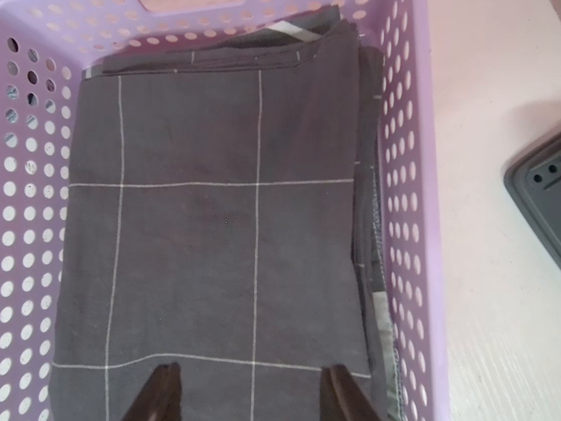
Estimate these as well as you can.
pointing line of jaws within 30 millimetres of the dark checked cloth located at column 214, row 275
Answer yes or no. No
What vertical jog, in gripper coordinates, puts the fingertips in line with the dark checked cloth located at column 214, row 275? Down 54 millimetres
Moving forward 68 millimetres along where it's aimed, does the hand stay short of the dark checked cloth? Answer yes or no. Yes
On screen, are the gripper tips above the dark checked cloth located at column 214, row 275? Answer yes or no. No
